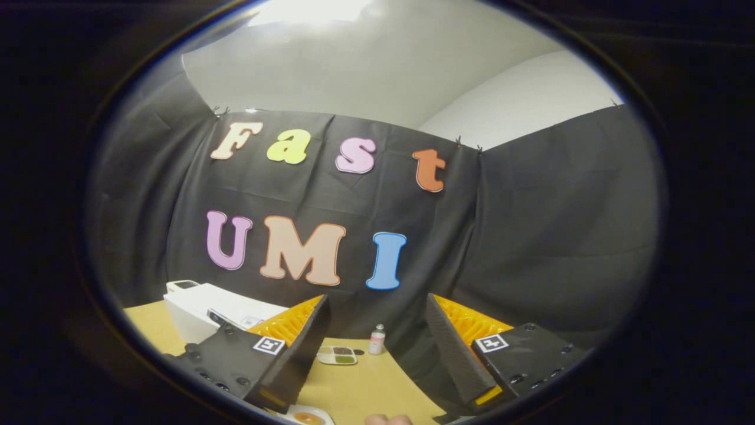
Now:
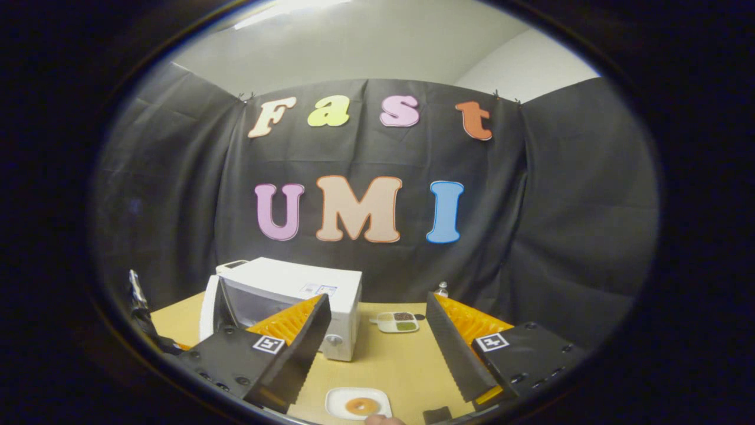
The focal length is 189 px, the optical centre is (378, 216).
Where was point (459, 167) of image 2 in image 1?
[405, 218]
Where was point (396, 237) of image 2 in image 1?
[336, 281]
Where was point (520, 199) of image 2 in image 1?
[464, 249]
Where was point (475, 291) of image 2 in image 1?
[415, 332]
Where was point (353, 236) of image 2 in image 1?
[294, 276]
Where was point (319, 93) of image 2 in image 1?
[285, 123]
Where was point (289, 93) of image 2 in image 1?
[258, 117]
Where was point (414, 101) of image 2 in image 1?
[372, 146]
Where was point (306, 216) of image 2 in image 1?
[252, 251]
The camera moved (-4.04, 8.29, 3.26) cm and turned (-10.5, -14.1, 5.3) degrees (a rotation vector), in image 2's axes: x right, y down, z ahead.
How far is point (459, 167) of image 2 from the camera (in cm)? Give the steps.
Match in image 1: (405, 218)
Lens distortion: too large to triangulate
Depth by eye ≈ 78.4 cm
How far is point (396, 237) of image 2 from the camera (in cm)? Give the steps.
Match in image 1: (336, 281)
Lens distortion: too large to triangulate
Depth by eye ≈ 79.4 cm
